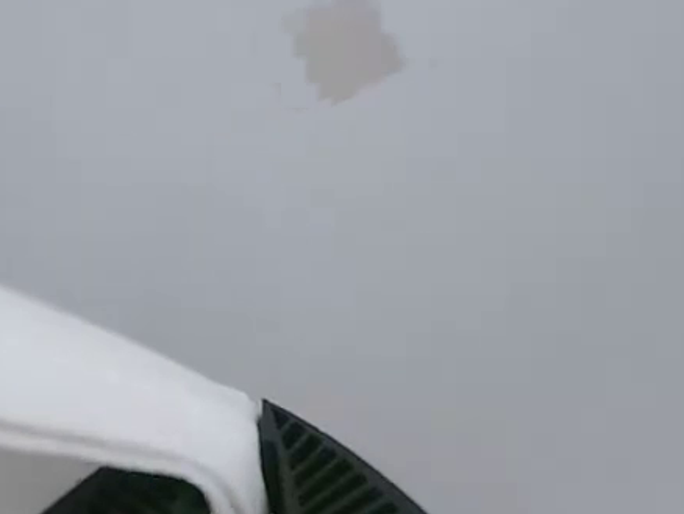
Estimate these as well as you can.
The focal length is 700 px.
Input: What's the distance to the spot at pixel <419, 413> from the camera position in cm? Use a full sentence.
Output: In this image, the depth of the spot at pixel <419, 413> is roughly 47.8cm.
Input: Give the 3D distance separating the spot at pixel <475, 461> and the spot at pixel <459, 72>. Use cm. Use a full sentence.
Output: A string stretched from the spot at pixel <475, 461> to the spot at pixel <459, 72> would measure 25.4cm.
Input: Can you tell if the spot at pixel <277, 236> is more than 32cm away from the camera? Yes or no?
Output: yes
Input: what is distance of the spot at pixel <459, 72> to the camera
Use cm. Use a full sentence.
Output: The z-distance from the camera to the spot at pixel <459, 72> is 42.0cm.
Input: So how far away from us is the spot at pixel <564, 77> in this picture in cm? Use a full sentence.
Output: The spot at pixel <564, 77> lies at roughly 41.0cm from the camera.
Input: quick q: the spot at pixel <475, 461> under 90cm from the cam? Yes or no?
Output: yes
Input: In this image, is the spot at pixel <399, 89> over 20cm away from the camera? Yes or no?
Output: yes
